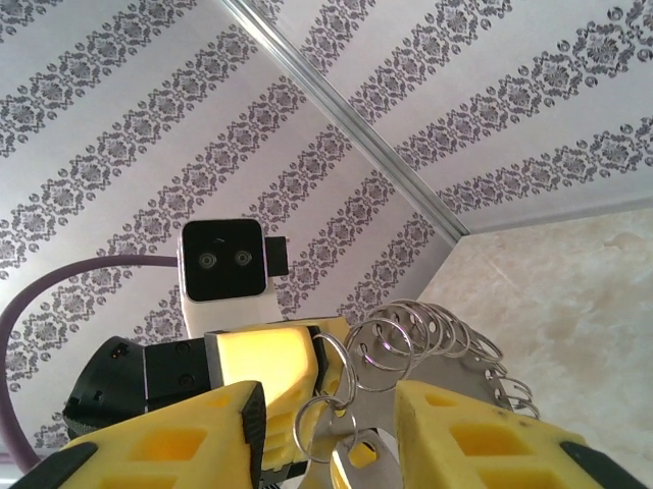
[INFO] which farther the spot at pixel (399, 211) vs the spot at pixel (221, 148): The spot at pixel (399, 211)
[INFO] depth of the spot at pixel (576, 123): 531 millimeters
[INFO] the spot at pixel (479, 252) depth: 764 millimeters
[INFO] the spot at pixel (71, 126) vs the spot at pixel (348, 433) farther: The spot at pixel (71, 126)
